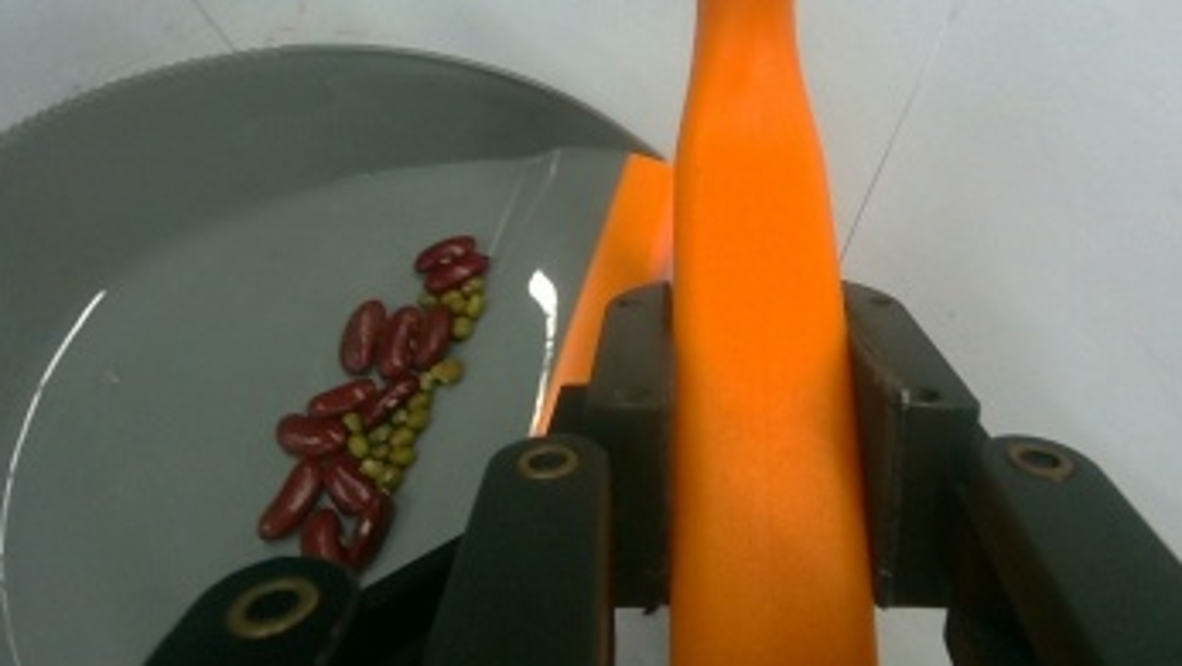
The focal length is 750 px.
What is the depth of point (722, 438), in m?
0.085
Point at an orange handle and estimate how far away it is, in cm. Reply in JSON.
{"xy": [770, 555], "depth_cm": 7.8}
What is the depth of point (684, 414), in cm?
8.7
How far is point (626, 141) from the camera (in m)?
0.197
